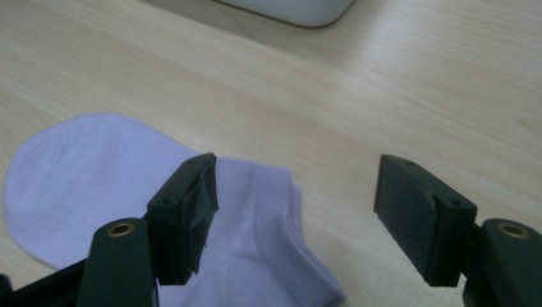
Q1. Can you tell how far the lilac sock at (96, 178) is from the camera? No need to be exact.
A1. The depth is 0.16 m.

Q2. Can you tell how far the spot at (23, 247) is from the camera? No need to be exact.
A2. The depth is 0.14 m.

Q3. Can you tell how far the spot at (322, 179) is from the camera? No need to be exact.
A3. The depth is 0.16 m.

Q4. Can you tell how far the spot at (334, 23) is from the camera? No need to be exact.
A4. The depth is 0.23 m.

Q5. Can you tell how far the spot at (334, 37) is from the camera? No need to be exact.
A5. The depth is 0.22 m.

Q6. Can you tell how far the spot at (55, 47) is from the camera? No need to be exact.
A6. The depth is 0.22 m.

